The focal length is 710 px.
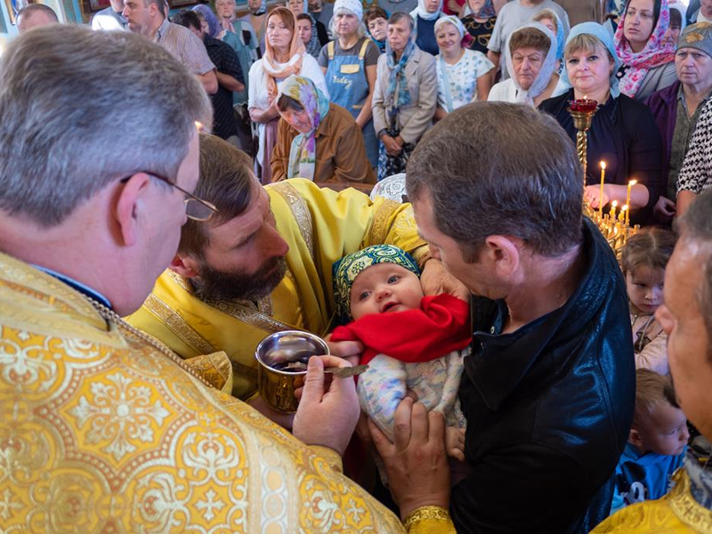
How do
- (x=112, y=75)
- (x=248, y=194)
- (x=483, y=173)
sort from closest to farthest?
(x=112, y=75) < (x=483, y=173) < (x=248, y=194)

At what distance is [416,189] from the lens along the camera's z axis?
155 centimetres

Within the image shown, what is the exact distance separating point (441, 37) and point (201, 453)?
19.8ft

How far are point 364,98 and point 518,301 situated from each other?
5967 millimetres

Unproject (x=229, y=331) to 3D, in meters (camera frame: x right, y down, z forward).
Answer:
(-0.38, 0.19, 2.14)

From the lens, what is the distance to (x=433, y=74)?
21.6 ft

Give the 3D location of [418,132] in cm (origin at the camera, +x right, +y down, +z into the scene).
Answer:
(59, -127, 661)

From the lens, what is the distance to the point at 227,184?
1.98m

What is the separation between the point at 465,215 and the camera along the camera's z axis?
1.46m

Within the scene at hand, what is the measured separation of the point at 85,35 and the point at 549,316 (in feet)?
3.39

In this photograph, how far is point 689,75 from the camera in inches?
184

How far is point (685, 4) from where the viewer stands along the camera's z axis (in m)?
7.81

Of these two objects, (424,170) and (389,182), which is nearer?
(424,170)

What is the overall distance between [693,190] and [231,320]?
10.7ft

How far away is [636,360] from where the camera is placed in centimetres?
279

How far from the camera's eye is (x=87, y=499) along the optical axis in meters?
1.10

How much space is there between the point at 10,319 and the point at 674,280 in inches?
38.7

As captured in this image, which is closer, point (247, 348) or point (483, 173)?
point (483, 173)

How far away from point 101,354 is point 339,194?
163 cm

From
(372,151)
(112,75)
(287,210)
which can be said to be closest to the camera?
(112,75)

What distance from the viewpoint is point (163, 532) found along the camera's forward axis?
112cm

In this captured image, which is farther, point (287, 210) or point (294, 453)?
point (287, 210)

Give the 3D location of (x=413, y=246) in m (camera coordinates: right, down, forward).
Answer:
(0.20, -0.07, 2.51)
